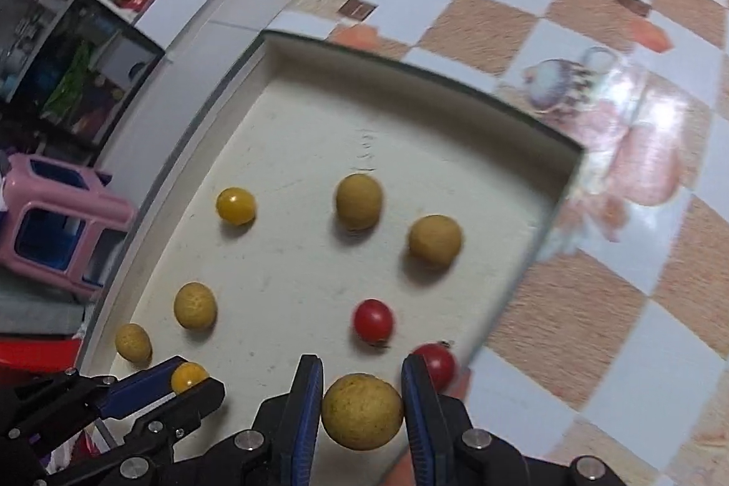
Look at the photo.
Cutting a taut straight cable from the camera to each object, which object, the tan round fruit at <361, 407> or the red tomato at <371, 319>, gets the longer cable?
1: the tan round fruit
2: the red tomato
2
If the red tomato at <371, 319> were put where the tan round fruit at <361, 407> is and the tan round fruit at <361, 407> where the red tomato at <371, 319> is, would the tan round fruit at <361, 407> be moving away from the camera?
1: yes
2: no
1
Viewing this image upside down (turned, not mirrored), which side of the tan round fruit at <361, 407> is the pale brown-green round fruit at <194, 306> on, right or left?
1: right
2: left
1
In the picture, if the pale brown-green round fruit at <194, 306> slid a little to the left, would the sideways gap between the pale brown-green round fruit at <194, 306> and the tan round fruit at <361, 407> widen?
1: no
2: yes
2
